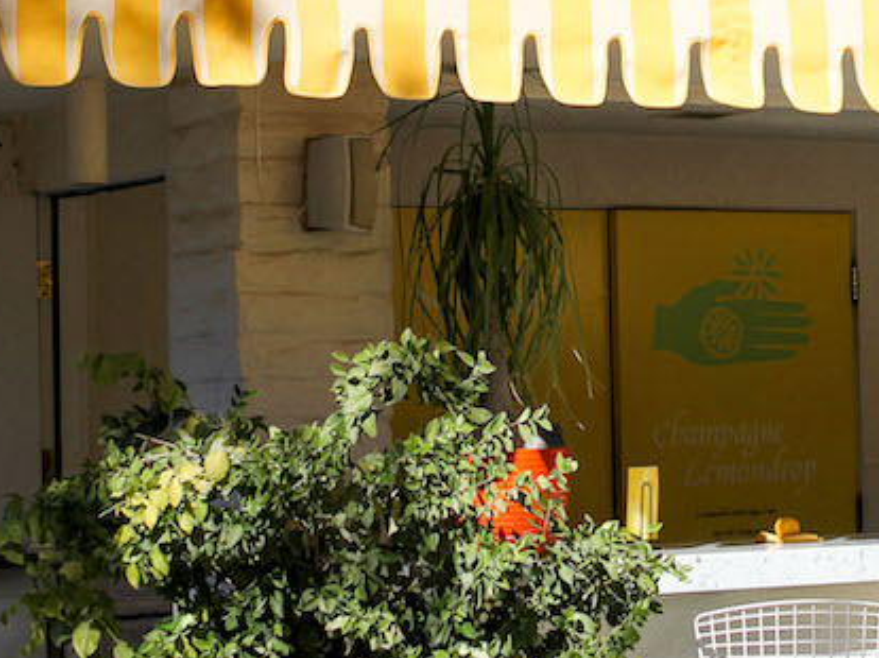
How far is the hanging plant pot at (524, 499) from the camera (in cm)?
622.7
